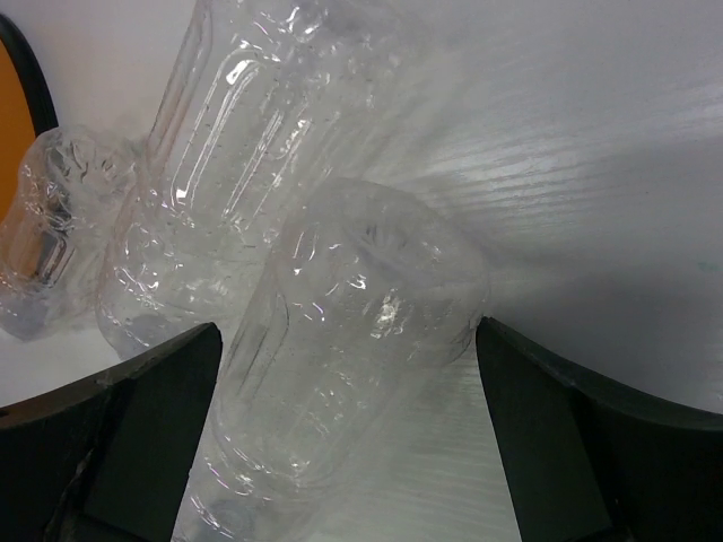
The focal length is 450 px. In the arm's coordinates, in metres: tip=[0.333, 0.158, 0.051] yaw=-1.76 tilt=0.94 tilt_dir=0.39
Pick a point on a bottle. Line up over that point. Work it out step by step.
Bottle: at (369, 299)
Where the gripper would land: (367, 325)
Gap right in the picture ~ 0.001 m
Gap up in the picture ~ 0.009 m
Picture right, in the arm's axes = (cos(yaw), sin(yaw)) = (cos(-1.76), sin(-1.76)) = (-0.188, -0.982)
Picture up, in the arm's axes = (-sin(yaw), cos(yaw)) = (0.982, -0.188)
Move = gap right * picture right + gap up * picture up = 0.001 * (-0.188, -0.982) + 0.009 * (0.982, -0.188) = (0.009, -0.003) m
Goal = tip + move = (0.333, 0.158) + (0.009, -0.003) = (0.342, 0.155) m
Length of the move = sqrt(0.009**2 + (-0.003)**2) = 0.009 m
Lined up to begin with (within 0.02 m)? 0.009 < 0.02, so yes
